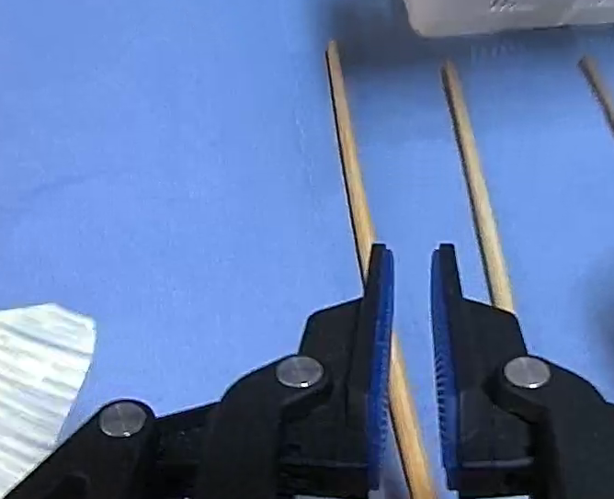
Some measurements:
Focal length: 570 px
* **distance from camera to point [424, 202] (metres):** 0.200
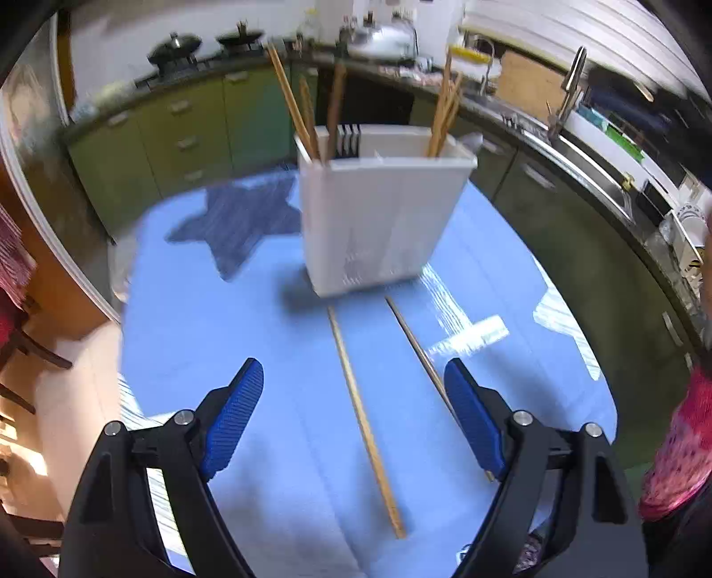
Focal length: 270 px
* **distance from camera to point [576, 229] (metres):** 0.556
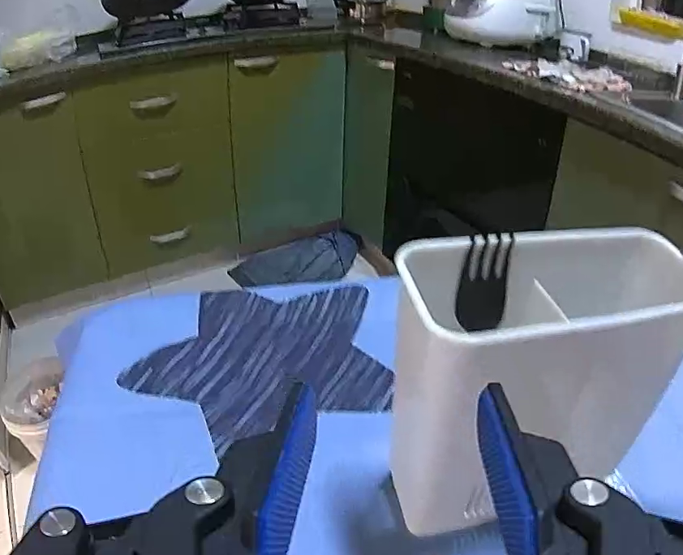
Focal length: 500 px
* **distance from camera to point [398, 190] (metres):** 1.497
